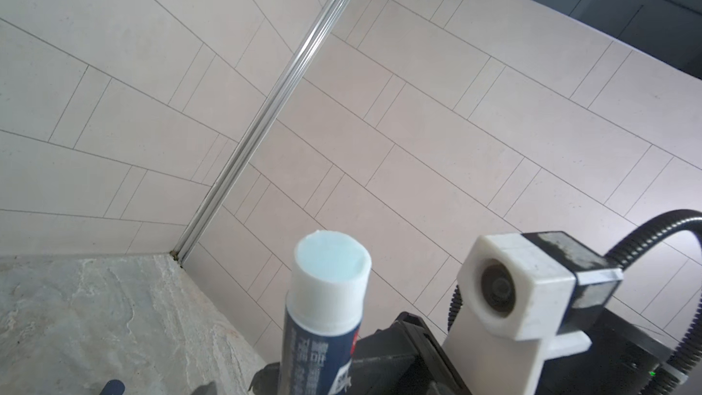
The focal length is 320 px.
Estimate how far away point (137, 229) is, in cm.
75.1
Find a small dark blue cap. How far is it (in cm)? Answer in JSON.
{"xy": [112, 390], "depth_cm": 44.1}
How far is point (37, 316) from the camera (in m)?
0.48
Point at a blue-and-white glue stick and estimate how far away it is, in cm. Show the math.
Position in the image: (332, 265)
Opposite edges: (283, 330), (355, 342)
Apparent size = √((355 − 283)² + (342 − 330)²) = 73 px
Physical size ≈ 2.4 cm
Distance = focal length × physical size / apparent size = 320 × 2.4 / 73 = 10.5 cm
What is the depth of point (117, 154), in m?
0.61
